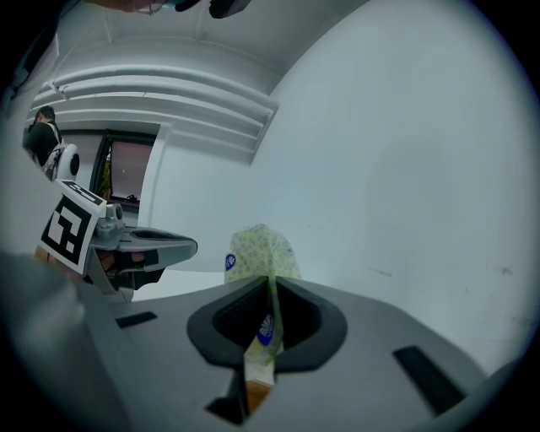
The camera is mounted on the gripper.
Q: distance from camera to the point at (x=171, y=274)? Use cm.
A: 43.2 cm
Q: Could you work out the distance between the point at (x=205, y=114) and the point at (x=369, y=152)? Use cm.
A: 124.8 cm
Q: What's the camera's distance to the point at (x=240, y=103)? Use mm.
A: 788 mm
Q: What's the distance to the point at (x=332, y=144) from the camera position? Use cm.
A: 37.5 cm
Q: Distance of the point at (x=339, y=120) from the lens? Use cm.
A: 34.8 cm
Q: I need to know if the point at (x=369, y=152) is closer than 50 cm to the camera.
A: Yes
